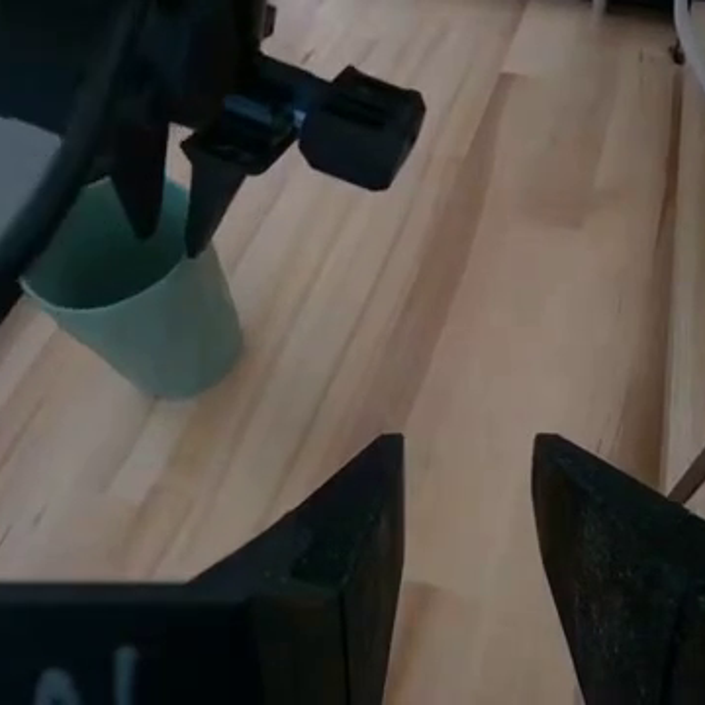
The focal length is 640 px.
If someone accidentally deleted half the image and the green mug vanished, which half went, right or left?
left

In photo terms, if a rope tied to the green mug is pulled leftwards, does the green mug move toward the centre or away from the centre?
away from the centre

